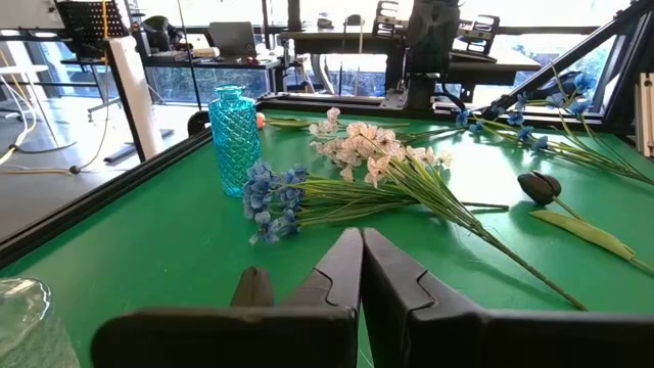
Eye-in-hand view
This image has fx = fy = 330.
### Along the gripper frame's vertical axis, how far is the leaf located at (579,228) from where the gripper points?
Down 0.103 metres

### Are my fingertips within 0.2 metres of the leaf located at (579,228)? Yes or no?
No

